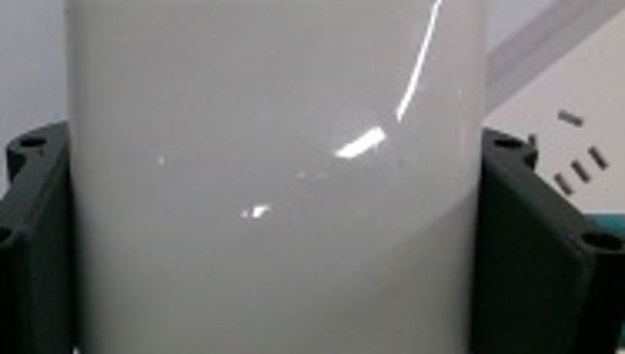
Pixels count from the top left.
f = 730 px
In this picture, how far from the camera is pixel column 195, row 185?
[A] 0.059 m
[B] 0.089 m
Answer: [B] 0.089 m
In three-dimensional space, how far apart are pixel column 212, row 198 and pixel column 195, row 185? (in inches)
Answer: 0.1 in
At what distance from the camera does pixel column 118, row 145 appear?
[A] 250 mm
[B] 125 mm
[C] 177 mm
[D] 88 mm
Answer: [D] 88 mm
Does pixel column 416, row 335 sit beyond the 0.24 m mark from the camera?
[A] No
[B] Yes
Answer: [A] No
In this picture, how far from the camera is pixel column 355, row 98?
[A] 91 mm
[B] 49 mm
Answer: [A] 91 mm
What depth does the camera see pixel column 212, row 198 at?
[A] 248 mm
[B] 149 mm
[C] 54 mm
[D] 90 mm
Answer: [D] 90 mm
